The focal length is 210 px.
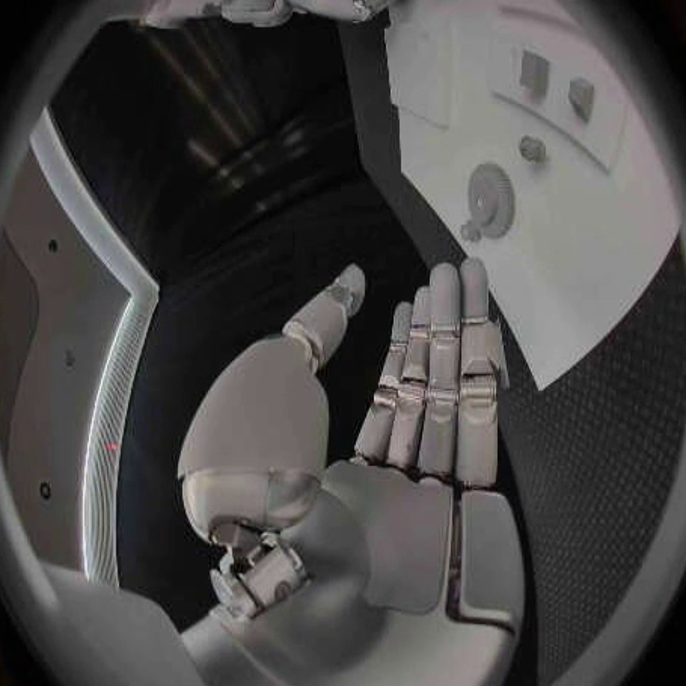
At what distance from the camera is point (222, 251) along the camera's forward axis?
1280mm

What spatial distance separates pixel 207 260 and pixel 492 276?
65.81 inches

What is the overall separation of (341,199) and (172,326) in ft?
4.24

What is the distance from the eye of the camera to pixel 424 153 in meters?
0.25

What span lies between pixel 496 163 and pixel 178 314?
5.217 feet

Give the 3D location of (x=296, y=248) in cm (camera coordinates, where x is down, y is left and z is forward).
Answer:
(-42.1, 25.8, 107.3)

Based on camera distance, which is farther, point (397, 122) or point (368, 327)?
point (368, 327)

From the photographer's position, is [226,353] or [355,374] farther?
[226,353]

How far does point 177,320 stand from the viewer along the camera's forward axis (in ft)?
3.59

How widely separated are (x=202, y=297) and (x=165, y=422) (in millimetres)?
642

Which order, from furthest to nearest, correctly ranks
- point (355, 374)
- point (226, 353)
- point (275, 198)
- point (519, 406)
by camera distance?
point (275, 198) → point (226, 353) → point (355, 374) → point (519, 406)

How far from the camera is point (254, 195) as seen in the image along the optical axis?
3.664 ft

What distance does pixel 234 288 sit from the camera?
3.480 feet

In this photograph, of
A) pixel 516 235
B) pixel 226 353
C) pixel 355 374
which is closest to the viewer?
pixel 516 235

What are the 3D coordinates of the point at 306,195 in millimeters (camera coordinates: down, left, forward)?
(-777, 237, 1207)

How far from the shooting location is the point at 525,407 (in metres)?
0.18

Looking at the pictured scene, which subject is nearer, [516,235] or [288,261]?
[516,235]

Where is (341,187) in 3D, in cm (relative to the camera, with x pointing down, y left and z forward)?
(-83.1, 1.1, 122.7)

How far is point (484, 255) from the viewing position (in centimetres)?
20.3

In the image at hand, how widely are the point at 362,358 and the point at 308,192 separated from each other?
101.9 cm

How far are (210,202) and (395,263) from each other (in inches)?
47.00

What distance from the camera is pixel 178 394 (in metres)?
0.84

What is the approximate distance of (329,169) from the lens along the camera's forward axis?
1107mm
